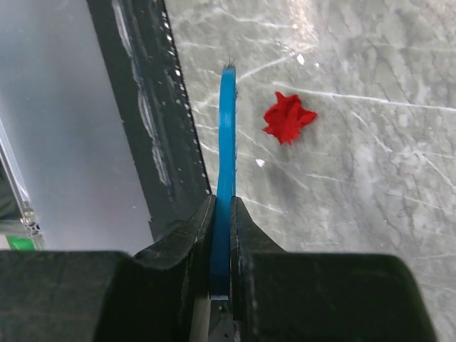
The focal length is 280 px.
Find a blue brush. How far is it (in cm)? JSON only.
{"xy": [229, 167], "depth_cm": 15.3}
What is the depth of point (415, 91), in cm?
21.1
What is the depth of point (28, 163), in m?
0.559
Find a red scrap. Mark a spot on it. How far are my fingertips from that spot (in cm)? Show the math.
Where the fingertips would meet: pixel (223, 204), depth ~ 14.9 cm
Red scrap: pixel (286, 117), depth ~ 24.3 cm
Ahead = object depth - fingertip depth = 24.3 - 14.9 = 9.4 cm
Right of the fingertips ~ 5.1 cm
Down from the fingertips ~ -6.3 cm
Straight-line distance = sqrt(ahead**2 + right**2 + down**2) = sqrt(9.4**2 + 5.1**2 + (-6.3)**2) = 12.4 cm
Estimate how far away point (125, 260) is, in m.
0.033
